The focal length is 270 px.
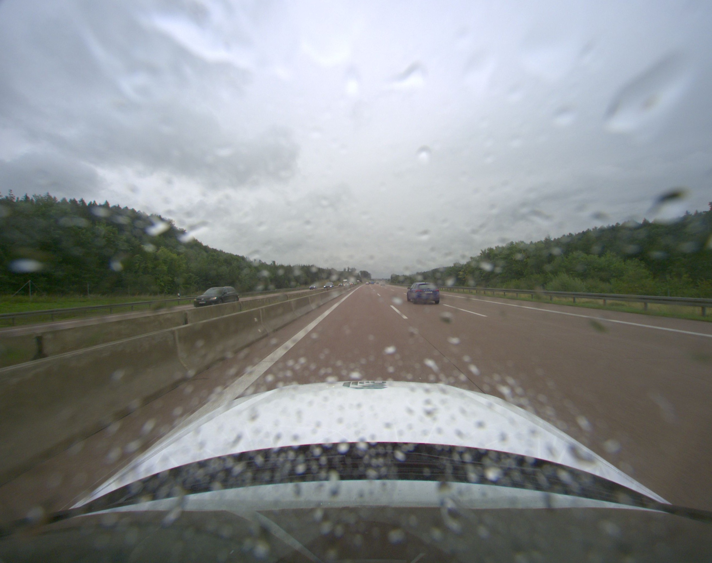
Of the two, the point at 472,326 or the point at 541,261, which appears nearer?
the point at 472,326

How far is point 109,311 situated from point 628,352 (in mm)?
31349

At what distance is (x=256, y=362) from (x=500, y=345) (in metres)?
5.34

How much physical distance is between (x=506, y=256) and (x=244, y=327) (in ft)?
264

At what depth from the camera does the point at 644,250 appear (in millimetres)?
48501

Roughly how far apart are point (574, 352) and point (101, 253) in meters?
49.0

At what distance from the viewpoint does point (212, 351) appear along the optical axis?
16.9 ft

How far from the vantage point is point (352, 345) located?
630 cm

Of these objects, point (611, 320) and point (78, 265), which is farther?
point (78, 265)

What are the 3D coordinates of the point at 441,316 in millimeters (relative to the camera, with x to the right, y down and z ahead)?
(3398, 1525, 11178)

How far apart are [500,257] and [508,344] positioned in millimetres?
78200

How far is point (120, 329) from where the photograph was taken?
18.8 ft

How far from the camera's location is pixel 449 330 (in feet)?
26.6

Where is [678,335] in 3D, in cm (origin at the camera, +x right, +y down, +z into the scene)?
(844, 145, 708)

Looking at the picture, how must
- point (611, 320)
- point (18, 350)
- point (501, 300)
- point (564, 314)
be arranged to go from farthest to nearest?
point (501, 300), point (564, 314), point (611, 320), point (18, 350)

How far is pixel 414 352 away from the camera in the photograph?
5.67 m

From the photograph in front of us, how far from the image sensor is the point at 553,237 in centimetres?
6437

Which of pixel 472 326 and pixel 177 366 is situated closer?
pixel 177 366

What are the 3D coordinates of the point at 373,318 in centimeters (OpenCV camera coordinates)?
(52, 158, 1094)

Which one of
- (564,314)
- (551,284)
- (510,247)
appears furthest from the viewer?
(510,247)

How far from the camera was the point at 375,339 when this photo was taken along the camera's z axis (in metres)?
7.00

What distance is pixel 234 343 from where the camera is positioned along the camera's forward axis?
5.93m

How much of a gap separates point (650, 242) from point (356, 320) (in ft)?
220
